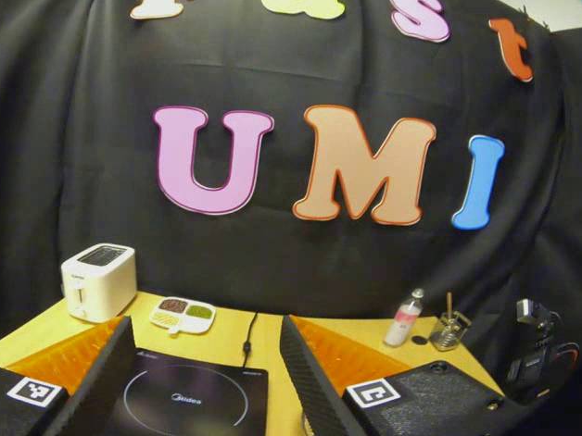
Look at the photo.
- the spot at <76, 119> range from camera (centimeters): 60.3
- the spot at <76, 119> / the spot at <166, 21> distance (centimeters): 40.2
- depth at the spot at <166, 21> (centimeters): 56.7
